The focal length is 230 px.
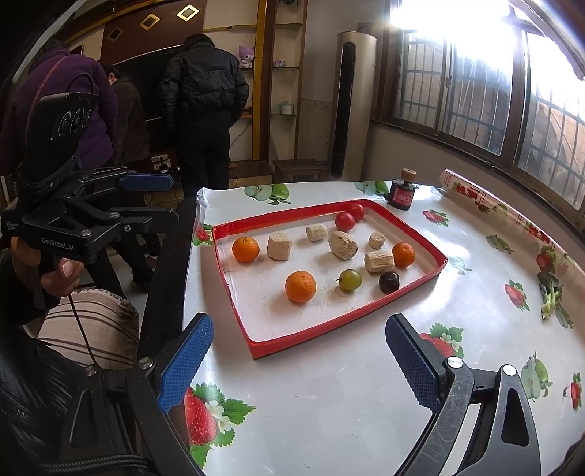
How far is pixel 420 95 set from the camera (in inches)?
58.38

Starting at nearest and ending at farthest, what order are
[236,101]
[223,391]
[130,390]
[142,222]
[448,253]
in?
[130,390] → [142,222] → [223,391] → [448,253] → [236,101]

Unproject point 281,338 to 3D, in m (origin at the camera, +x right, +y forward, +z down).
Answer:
(-0.014, 0.182, 0.073)

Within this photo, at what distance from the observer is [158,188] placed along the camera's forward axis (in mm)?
195

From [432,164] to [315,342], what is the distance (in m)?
1.72

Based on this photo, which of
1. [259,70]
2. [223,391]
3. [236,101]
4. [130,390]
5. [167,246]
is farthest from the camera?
[259,70]

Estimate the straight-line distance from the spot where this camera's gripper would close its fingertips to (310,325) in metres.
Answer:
0.11

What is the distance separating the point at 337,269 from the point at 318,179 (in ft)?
5.09

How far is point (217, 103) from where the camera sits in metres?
0.99

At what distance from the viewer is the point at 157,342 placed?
7.32 inches

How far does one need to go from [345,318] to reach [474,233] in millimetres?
447

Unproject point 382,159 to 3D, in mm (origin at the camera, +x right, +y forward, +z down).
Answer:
(802, 1900, -878)

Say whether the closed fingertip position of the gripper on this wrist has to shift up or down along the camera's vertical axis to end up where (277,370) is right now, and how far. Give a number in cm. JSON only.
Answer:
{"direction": "down", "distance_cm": 7.2}

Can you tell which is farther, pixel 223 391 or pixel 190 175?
pixel 190 175

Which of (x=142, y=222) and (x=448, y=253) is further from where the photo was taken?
(x=448, y=253)

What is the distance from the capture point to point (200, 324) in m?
0.10

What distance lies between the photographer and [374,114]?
1.83 metres

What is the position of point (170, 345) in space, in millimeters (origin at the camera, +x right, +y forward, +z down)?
(-54, 78, 39)

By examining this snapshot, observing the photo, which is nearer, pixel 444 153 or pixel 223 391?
pixel 223 391

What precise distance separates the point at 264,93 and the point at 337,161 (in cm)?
94.7

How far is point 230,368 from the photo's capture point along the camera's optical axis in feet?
0.60

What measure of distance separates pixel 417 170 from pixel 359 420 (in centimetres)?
185.3

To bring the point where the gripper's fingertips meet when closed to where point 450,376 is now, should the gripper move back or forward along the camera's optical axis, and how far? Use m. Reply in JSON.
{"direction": "back", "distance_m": 0.070}

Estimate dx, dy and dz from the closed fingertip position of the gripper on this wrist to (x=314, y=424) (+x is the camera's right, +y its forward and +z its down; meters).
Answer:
(0.013, 0.018, 0.107)

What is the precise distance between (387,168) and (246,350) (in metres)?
2.08

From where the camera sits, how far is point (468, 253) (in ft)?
1.15

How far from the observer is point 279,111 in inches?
71.20
